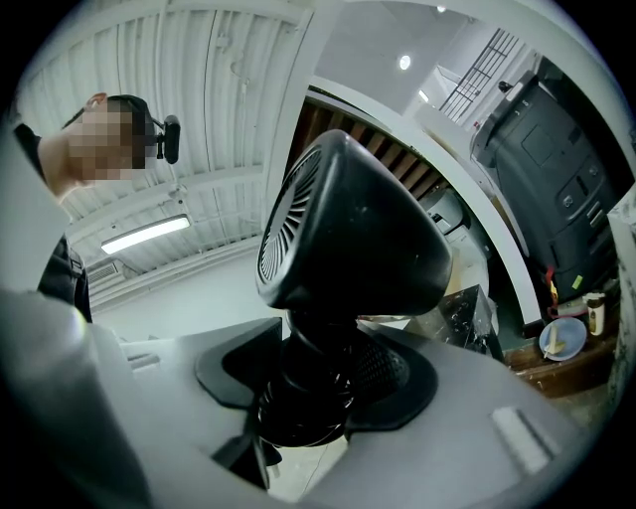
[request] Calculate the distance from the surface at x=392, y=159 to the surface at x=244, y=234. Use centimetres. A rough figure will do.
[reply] It's about 279 centimetres.
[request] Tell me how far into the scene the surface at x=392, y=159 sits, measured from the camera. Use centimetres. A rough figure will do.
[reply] 168 centimetres or so.
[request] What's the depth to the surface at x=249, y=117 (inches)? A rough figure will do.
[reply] Approximately 46 inches.
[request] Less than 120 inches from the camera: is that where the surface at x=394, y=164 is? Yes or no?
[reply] Yes.
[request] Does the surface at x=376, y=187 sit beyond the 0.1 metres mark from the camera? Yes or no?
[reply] No.
